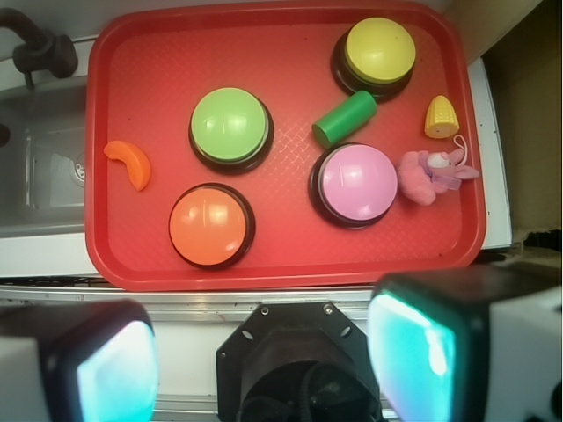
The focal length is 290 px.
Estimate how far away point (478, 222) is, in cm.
28.6
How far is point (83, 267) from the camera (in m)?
0.296
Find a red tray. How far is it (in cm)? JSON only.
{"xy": [114, 255], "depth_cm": 29.8}
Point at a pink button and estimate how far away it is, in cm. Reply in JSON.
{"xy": [356, 183], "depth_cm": 27.0}
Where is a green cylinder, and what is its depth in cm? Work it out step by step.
Location: (343, 120)
Endpoints: (316, 140), (373, 98)
Apparent size = sqrt((373 - 316)**2 + (140 - 98)**2) = 71 px
True size ~ 6.8 cm
Depth = focal length * true size / apparent size = 290 * 6.8 / 71 = 27.8 cm
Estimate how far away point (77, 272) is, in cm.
29.5
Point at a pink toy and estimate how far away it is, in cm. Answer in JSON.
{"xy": [427, 173], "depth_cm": 27.9}
